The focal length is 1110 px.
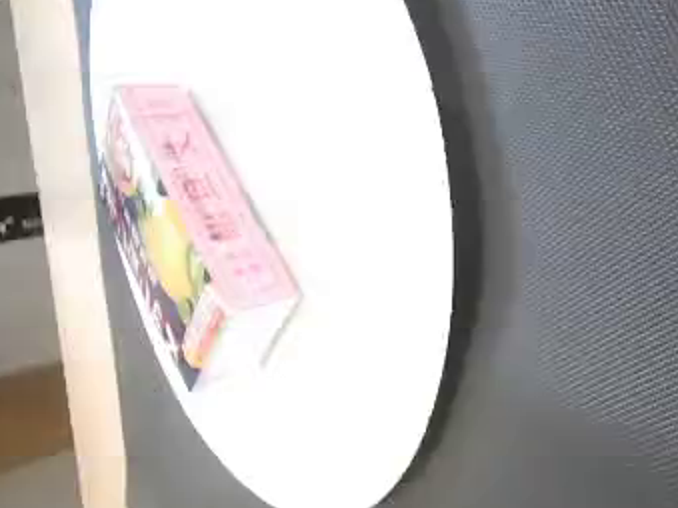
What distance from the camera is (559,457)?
0.167 m

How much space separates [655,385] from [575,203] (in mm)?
28

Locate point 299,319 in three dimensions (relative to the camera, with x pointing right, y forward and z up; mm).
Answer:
(-8, 229, -14)

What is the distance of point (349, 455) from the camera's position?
0.215 meters

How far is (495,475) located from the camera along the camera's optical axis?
18.1 centimetres

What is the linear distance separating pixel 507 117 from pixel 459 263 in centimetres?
2.9

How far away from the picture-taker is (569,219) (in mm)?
152

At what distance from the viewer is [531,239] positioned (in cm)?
15.9

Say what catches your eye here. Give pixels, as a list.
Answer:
- dish (323, 85)
- packet (191, 237)

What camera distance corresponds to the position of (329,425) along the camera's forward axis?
224mm

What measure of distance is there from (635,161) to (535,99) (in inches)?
0.75

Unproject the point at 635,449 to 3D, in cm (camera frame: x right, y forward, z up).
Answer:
(4.2, 15.2, -2.8)

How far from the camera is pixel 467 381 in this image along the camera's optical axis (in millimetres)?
181

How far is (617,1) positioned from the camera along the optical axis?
0.134 metres
